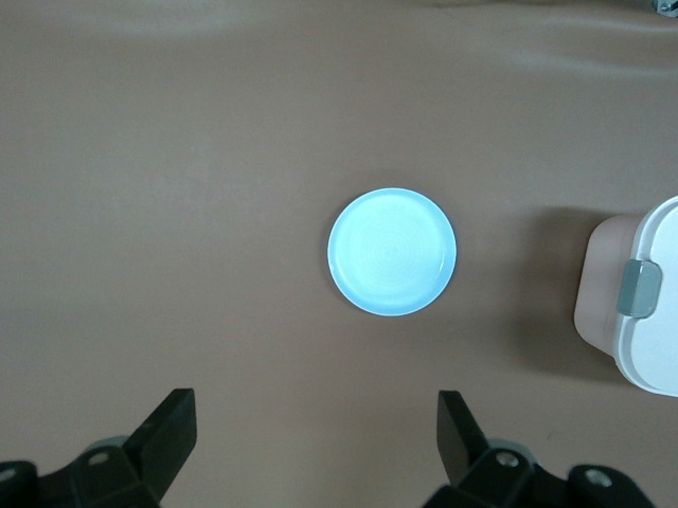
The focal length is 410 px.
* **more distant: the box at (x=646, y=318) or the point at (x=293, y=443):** the point at (x=293, y=443)
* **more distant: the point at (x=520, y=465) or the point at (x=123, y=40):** the point at (x=123, y=40)
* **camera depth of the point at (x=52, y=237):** 60 centimeters
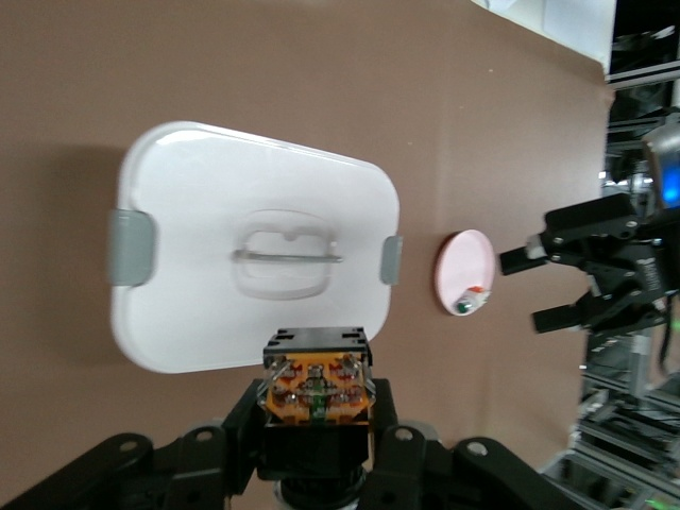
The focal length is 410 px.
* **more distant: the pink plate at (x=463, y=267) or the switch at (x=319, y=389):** the pink plate
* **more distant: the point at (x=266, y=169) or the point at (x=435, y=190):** the point at (x=435, y=190)
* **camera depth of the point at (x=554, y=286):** 114 centimeters
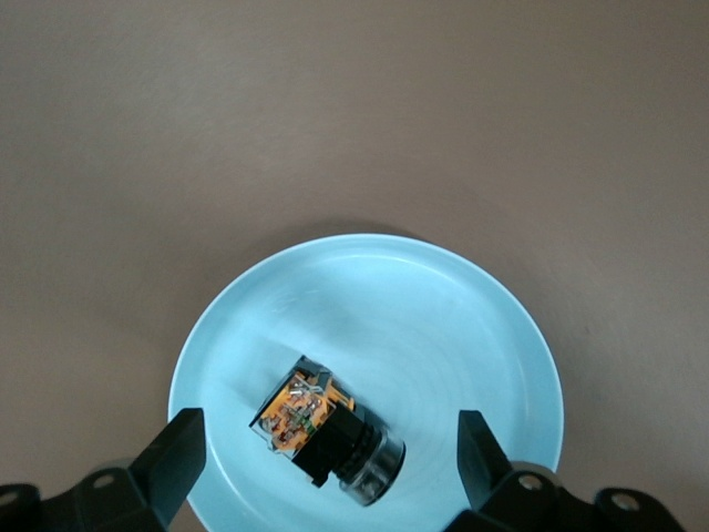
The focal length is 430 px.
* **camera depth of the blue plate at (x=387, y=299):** 21 centimeters
